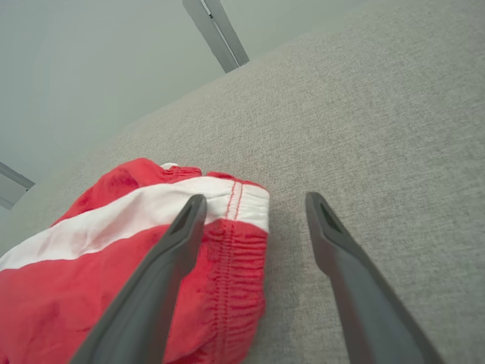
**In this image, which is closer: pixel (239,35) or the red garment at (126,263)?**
The red garment at (126,263).

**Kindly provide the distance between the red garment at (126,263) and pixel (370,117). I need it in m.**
Around 0.162 m.

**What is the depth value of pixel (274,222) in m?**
Around 0.145 m.

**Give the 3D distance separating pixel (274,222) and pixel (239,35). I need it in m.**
Around 0.602 m.

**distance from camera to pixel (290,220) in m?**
Around 0.140 m.

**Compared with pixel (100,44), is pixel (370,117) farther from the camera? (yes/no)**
No.

